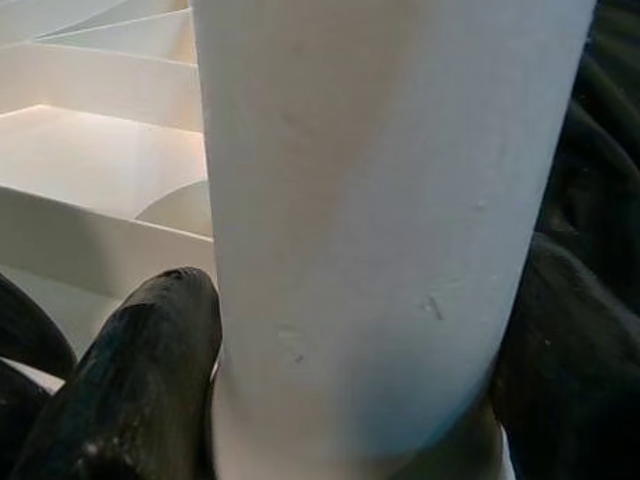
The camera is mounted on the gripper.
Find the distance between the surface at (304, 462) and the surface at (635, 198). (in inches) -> roughly 8.7 in
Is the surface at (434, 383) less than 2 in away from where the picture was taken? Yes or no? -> No.
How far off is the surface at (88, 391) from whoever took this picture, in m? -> I'd estimate 0.060 m.
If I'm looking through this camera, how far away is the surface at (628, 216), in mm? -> About 232 mm.
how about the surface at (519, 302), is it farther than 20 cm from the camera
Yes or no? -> No.
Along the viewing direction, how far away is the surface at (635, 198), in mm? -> The depth is 241 mm.
